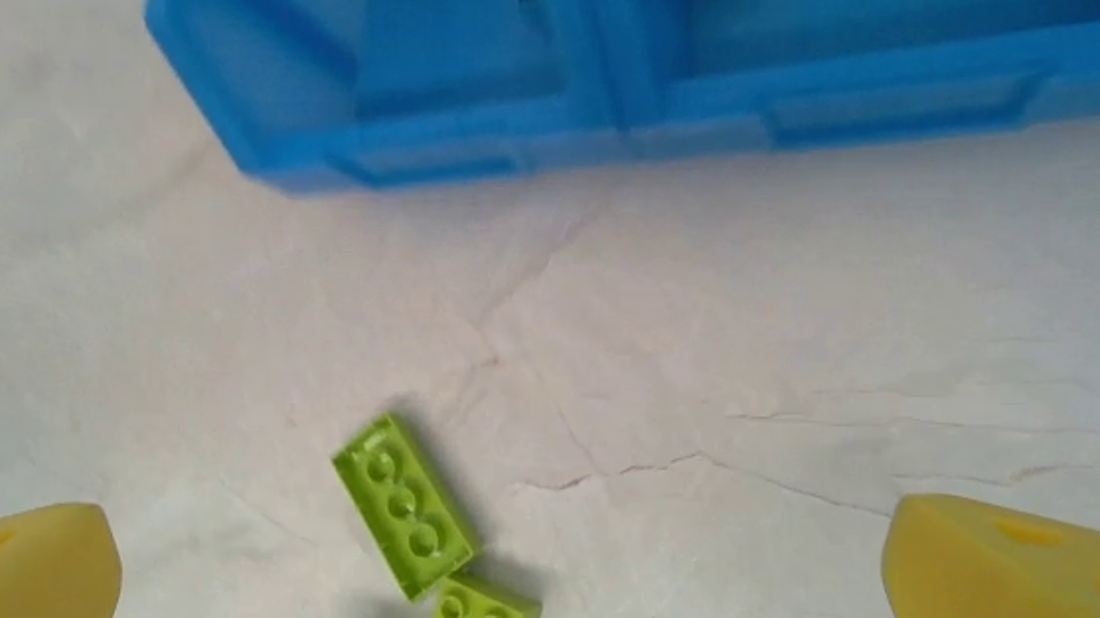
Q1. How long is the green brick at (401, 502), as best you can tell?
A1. Roughly 0.062 m.

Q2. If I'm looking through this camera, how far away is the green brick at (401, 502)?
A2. Approximately 0.295 m.

